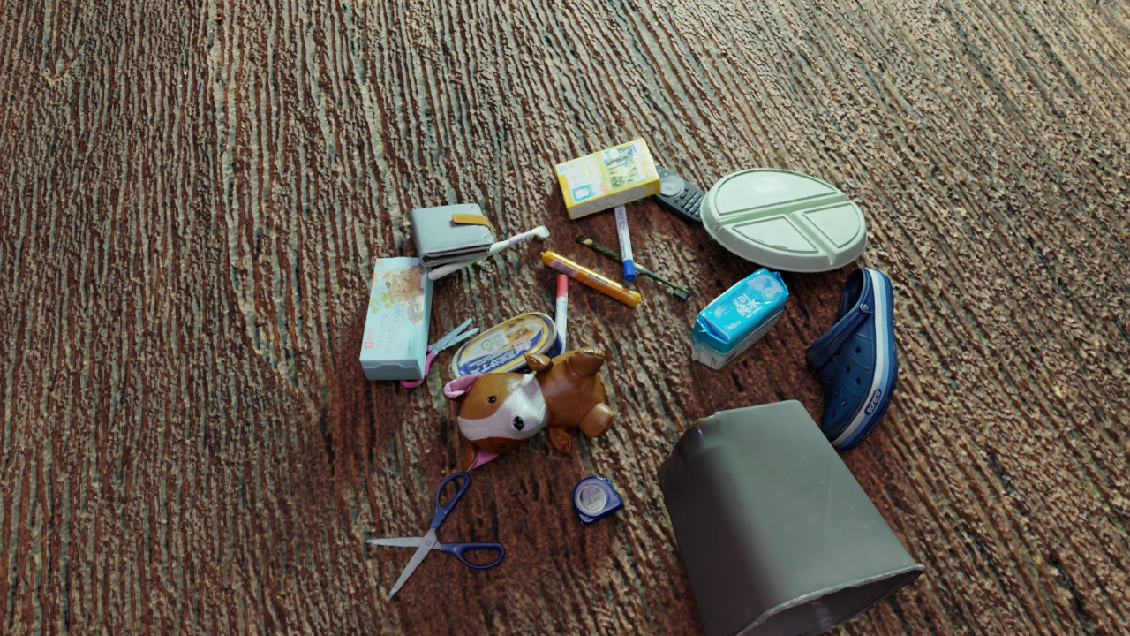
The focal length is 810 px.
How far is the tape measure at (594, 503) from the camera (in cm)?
98.7
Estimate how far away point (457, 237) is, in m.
1.113
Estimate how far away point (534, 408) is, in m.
0.922
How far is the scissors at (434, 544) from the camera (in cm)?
97.9
